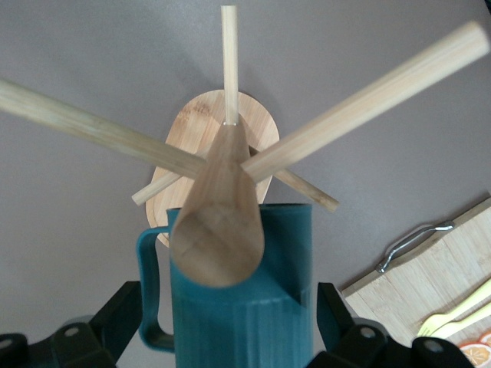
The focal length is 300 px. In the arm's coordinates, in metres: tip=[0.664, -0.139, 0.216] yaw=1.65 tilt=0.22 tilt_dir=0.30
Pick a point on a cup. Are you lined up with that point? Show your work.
Cup: pixel (253, 322)
Spot straight below the gripper: (230, 184)
Gap right in the image: about 0.011 m
Gap up in the image: about 0.021 m (measured parallel to the ground, though from here the point appears below the landing spot)
Image right, in the arm's axes = (cos(yaw), sin(yaw)) = (cos(1.65), sin(1.65)) = (-0.079, 0.997)
Image up, in the arm's axes = (-sin(yaw), cos(yaw)) = (-0.997, -0.079)
Move = gap right * image right + gap up * image up = 0.011 * (-0.079, 0.997) + 0.021 * (-0.997, -0.079) = (-0.022, 0.009) m
New position = tip + move = (0.664, -0.139) + (-0.022, 0.009) = (0.642, -0.130) m
Length of the move = sqrt((-0.022)^2 + 0.009^2) = 0.024 m
Lined up (within 0.02 m)? 0.024 >= 0.02, so no
